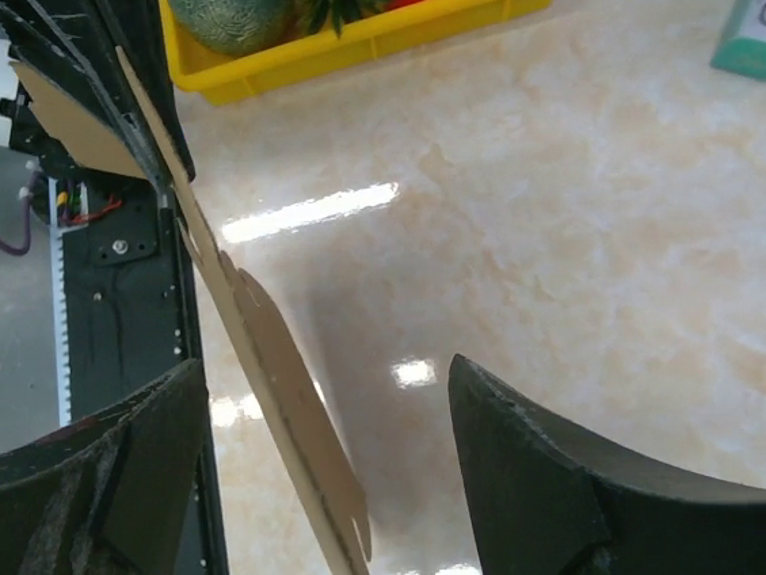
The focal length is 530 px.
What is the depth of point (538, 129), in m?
0.476
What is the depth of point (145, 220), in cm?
51.7
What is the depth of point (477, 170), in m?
0.478
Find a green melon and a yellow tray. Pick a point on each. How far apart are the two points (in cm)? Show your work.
Green melon: at (237, 11), depth: about 45.4 cm
Yellow tray: at (225, 79), depth: about 47.7 cm
Difference in the image plane: about 5.2 cm
Depth difference = 47.7 - 45.4 = 2.3 cm
Total distance = sqrt(difference in the image plane^2 + depth difference^2) = sqrt(5.2^2 + 2.3^2) = 5.7 cm
